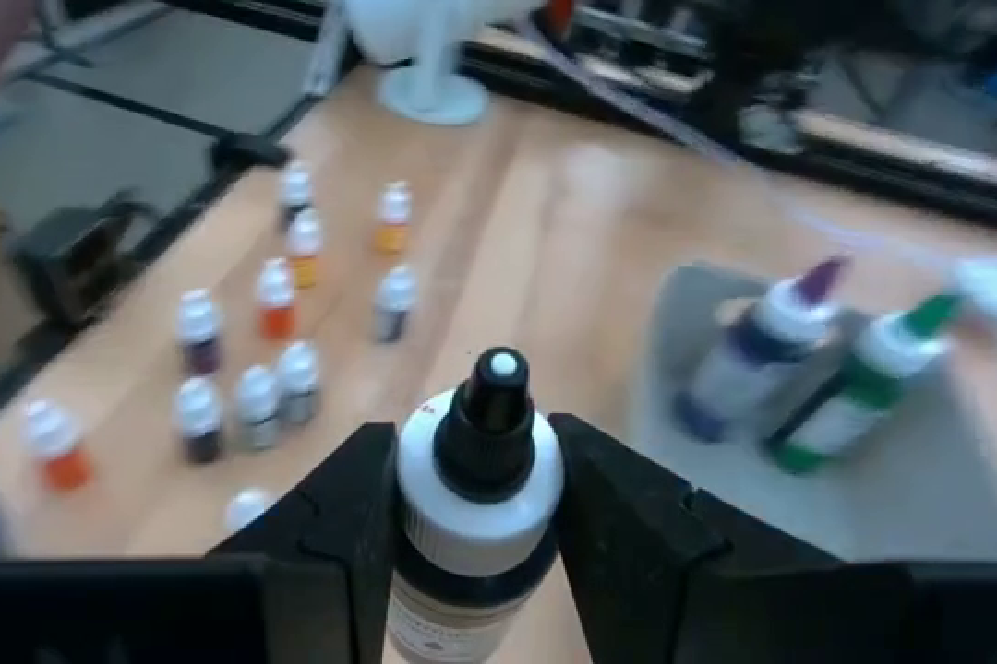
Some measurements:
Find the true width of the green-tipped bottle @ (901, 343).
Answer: roughly 29 millimetres
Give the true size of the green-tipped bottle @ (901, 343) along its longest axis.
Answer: roughly 115 millimetres
